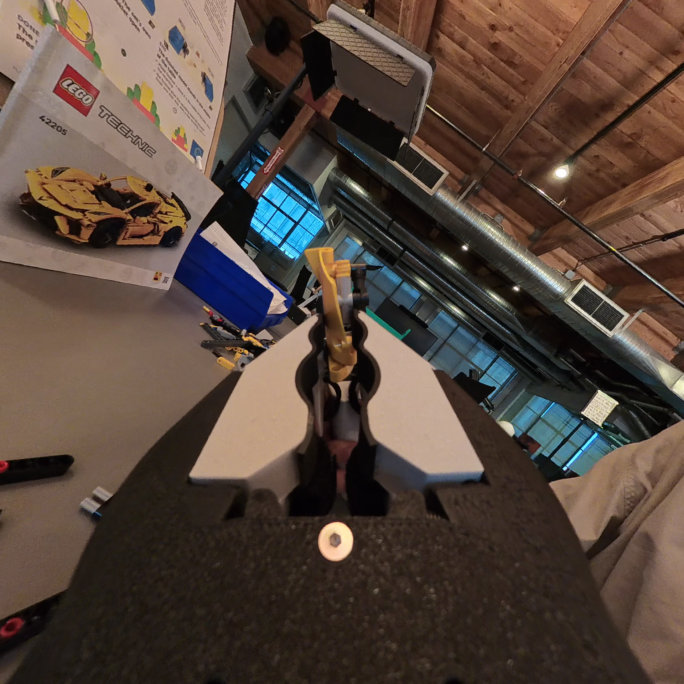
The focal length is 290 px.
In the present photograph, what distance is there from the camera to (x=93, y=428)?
185mm

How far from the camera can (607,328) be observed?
3.315m

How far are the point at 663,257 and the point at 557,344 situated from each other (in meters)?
2.118

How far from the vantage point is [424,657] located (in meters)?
0.038

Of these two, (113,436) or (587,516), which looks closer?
(113,436)

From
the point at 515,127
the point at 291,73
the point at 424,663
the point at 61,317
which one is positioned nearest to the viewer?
the point at 424,663

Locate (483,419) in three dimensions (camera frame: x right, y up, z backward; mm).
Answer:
(38, -21, -78)

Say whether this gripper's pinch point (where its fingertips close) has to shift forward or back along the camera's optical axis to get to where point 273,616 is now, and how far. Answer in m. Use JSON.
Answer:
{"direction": "back", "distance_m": 0.111}

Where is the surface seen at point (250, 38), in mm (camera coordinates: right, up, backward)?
(-1291, 4268, -4038)

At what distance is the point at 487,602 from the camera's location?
0.141 ft

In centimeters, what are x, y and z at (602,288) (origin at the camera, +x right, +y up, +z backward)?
(351.8, 71.9, -387.4)

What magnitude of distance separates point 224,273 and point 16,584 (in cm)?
52.6

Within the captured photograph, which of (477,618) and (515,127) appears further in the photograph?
(515,127)

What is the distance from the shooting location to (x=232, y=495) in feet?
0.197

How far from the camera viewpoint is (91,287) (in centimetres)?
33.3

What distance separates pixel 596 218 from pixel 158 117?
3.798 m

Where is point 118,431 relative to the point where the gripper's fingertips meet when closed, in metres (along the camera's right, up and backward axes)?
(-0.153, -0.075, -0.043)

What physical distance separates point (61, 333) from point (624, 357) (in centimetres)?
495.4

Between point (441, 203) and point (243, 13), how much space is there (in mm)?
3553

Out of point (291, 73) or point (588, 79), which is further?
point (291, 73)

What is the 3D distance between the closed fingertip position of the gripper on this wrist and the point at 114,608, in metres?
0.127

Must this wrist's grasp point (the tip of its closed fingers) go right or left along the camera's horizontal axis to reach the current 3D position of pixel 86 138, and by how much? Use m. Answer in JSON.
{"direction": "left", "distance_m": 0.236}

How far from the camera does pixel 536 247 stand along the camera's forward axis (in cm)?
377.2

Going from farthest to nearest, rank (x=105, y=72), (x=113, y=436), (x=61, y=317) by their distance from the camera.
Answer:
(x=105, y=72) → (x=61, y=317) → (x=113, y=436)

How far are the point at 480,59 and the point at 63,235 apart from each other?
374.3 cm

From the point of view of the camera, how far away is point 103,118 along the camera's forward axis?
0.875 ft

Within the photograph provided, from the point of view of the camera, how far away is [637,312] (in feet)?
11.582
